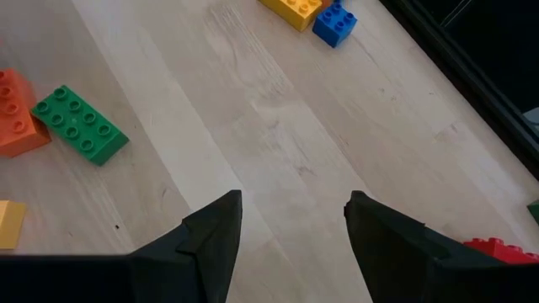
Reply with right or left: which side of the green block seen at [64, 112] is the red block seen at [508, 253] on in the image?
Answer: right
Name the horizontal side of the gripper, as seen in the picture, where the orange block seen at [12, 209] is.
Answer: left
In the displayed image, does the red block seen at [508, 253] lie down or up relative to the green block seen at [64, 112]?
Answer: down
